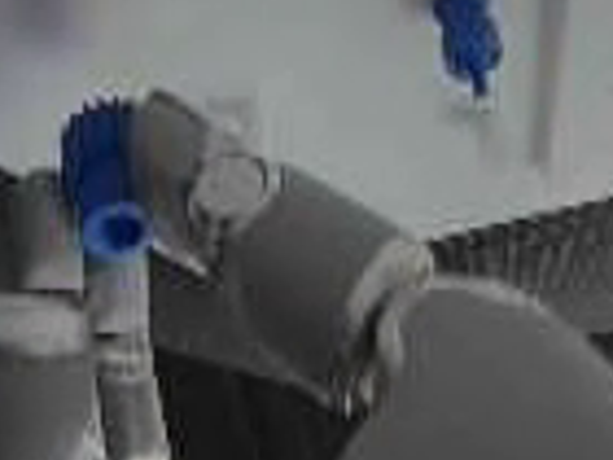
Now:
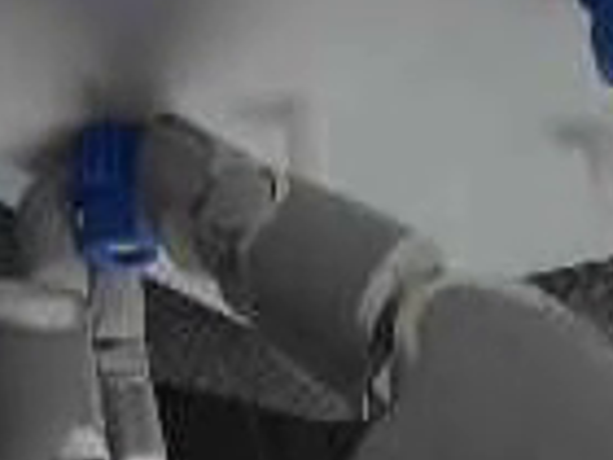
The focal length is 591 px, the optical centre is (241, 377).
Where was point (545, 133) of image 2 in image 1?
[439, 113]
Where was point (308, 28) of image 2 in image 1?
[244, 47]
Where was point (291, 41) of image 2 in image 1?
[232, 55]
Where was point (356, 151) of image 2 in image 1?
[290, 130]
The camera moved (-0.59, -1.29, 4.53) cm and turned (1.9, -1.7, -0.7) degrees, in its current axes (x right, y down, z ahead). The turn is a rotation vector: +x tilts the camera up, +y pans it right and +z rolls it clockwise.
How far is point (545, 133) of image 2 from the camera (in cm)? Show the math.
In image 1: (439, 113)
Lens distortion: too large to triangulate
Depth: about 12.5 cm
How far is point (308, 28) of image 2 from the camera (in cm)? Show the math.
In image 1: (244, 47)
Lens distortion: too large to triangulate
Depth: about 9.4 cm
